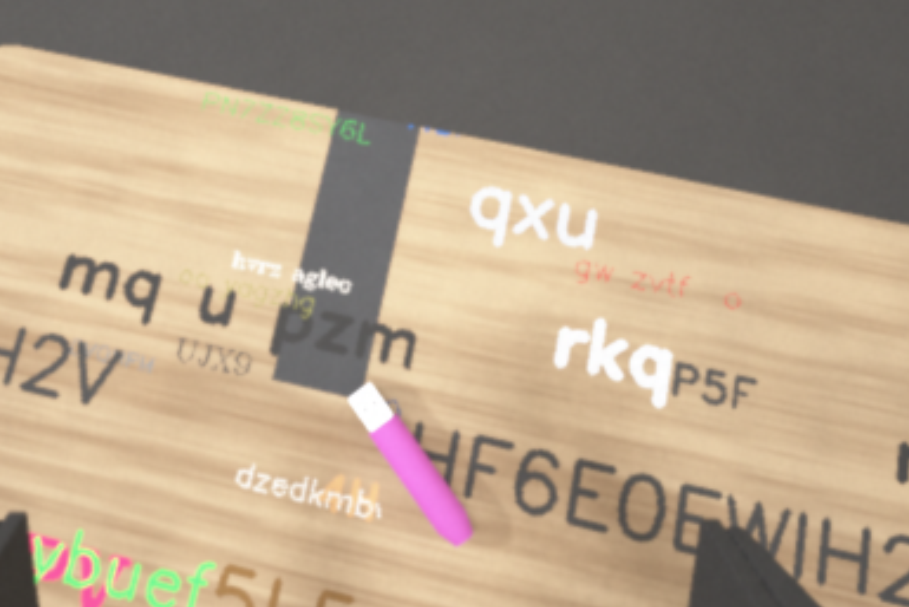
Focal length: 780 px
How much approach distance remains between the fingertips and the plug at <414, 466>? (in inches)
4.8 inches ahead.

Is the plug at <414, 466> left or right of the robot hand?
For the plug at <414, 466>, it's right.

